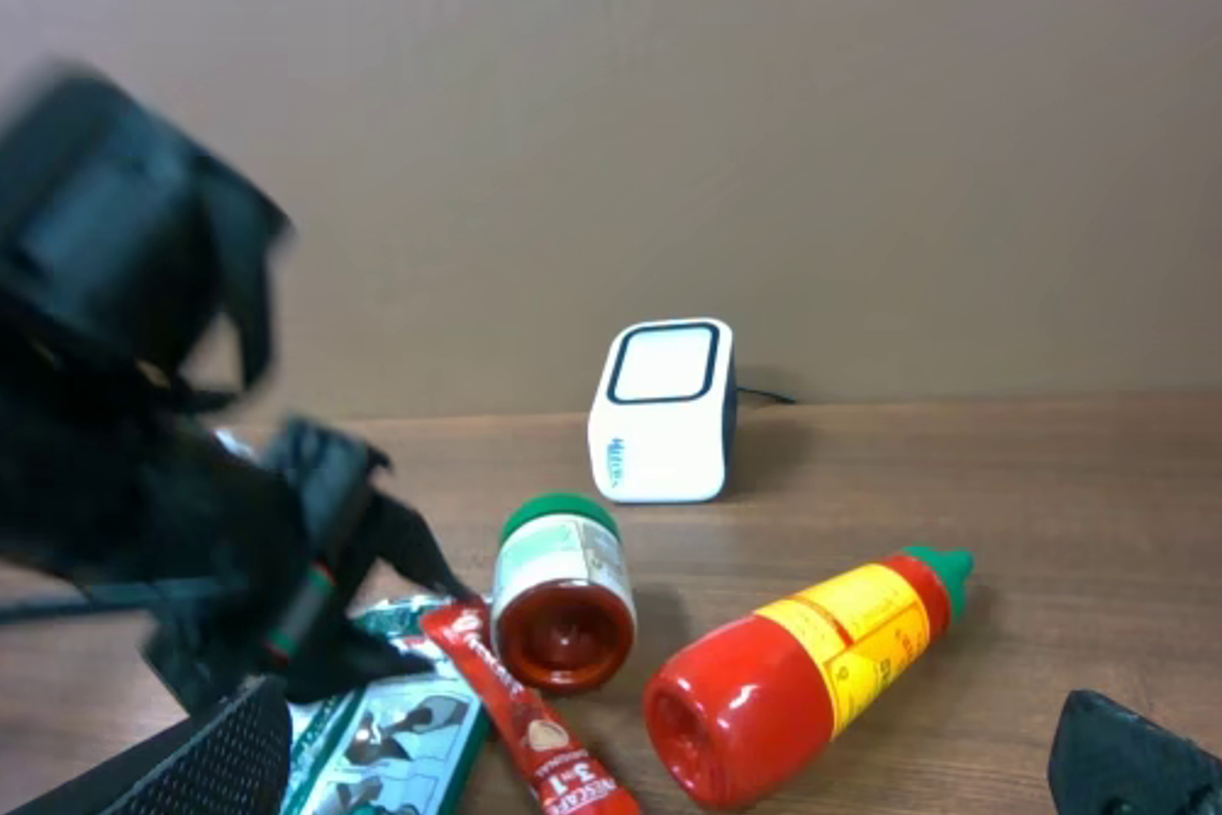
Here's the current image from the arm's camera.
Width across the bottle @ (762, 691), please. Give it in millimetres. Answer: 50 millimetres
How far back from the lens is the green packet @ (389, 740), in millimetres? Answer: 339 millimetres
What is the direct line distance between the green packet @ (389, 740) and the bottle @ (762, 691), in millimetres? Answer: 171 millimetres
